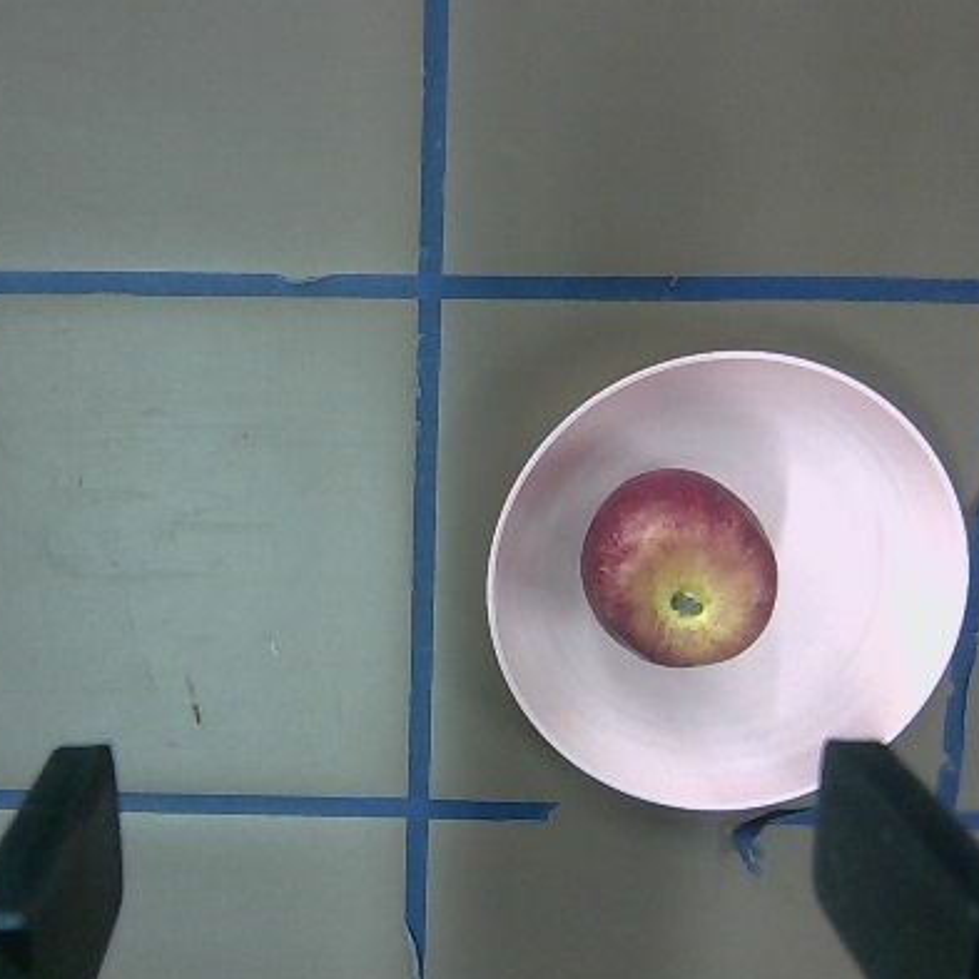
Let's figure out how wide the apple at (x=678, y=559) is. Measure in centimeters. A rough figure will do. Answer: 8 cm
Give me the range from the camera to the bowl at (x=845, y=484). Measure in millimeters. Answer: 491 mm
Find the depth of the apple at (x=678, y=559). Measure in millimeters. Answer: 433 mm
